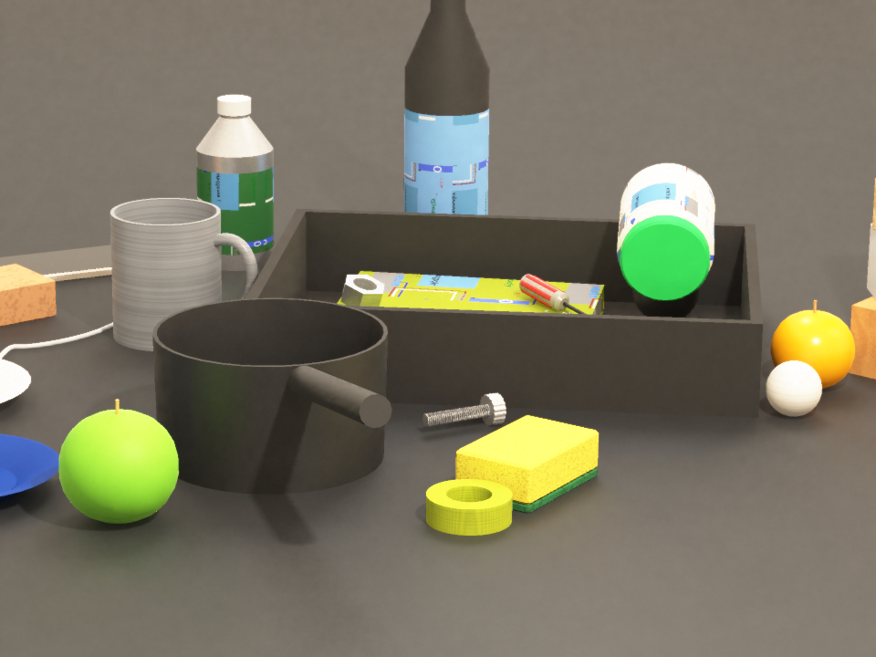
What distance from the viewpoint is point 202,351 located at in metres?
2.025

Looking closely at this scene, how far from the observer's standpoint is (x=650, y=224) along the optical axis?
2.181m

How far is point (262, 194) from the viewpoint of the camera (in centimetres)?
244.9

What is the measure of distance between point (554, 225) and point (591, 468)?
17.79 inches

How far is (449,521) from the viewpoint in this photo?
183.6 cm

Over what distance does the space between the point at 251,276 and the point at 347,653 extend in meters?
0.631

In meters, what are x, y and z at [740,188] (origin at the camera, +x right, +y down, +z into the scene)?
(0.310, -0.144, 2.775)

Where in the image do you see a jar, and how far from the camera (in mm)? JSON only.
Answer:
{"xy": [666, 232], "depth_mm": 2182}

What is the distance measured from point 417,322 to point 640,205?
0.798 feet

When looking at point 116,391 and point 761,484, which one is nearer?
point 761,484

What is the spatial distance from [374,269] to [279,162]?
0.511 metres

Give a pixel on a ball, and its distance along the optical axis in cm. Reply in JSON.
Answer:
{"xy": [794, 388], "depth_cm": 205.7}

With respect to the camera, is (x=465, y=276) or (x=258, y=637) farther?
(x=465, y=276)

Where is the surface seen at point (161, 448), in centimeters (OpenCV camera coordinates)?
(-18.7, 8.1, 182.6)

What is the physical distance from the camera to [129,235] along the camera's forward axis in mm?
2203

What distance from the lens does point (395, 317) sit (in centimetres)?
208.2

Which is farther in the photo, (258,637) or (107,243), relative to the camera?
(107,243)

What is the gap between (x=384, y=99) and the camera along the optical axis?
316.6cm

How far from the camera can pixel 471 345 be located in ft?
6.835
